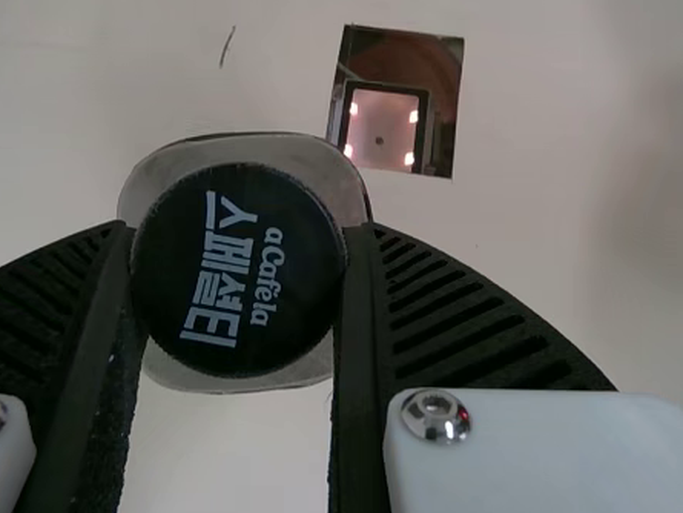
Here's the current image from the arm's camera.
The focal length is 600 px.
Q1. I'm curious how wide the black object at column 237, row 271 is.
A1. 1.5 inches.

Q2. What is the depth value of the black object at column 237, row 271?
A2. 4.2 inches.

